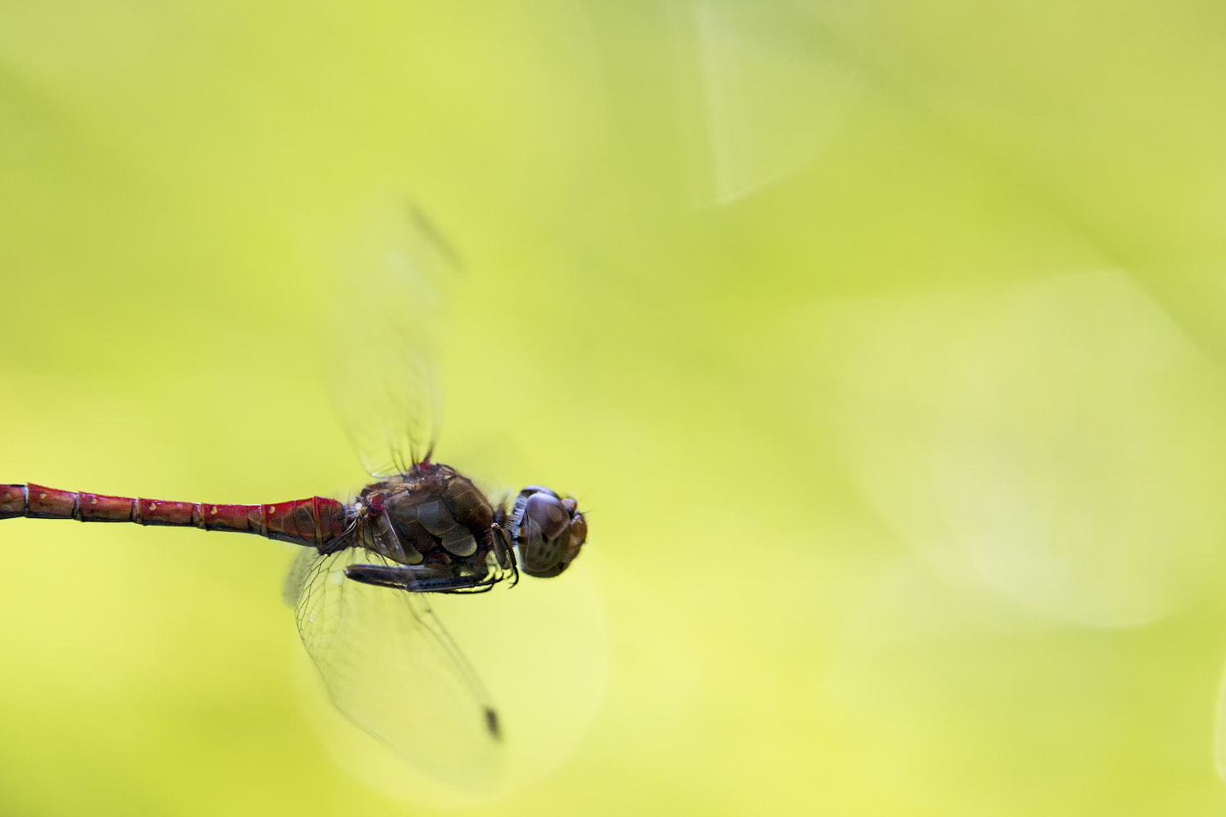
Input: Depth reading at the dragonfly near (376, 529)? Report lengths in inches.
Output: Looks like 3.0 inches.
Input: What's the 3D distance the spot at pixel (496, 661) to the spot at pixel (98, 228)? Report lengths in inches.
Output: Best guess: 1.4 inches.
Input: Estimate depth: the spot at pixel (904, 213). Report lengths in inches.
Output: Close to 3.1 inches.
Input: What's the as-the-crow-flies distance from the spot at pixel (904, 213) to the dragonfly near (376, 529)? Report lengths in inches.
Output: Somewhere around 1.6 inches.
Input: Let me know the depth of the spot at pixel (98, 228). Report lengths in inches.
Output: It's about 2.8 inches away.
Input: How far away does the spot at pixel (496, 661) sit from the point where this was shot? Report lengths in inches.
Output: Around 3.0 inches.
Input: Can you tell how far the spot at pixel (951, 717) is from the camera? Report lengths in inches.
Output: That's 2.9 inches.
